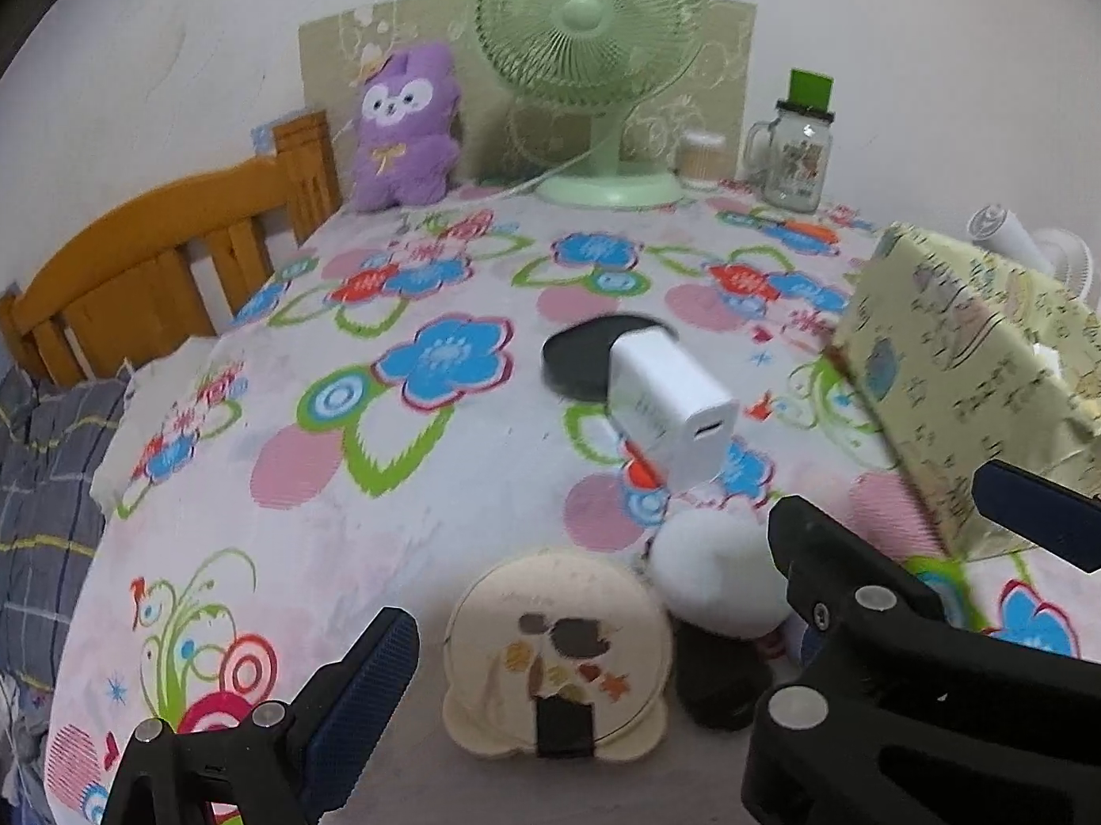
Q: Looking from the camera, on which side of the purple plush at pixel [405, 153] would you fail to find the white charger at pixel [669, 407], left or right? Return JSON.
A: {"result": "left"}
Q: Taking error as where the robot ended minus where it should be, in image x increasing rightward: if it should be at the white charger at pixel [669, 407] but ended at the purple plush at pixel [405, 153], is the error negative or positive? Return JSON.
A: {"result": "negative"}
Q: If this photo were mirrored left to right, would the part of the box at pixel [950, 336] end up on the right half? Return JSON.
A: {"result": "no"}
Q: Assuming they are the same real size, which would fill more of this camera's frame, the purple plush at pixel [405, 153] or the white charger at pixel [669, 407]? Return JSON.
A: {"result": "the white charger"}
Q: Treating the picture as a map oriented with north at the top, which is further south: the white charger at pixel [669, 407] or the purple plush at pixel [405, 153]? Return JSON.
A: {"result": "the white charger"}
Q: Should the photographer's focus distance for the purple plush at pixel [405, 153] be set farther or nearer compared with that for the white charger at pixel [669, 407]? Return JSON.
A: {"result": "farther"}
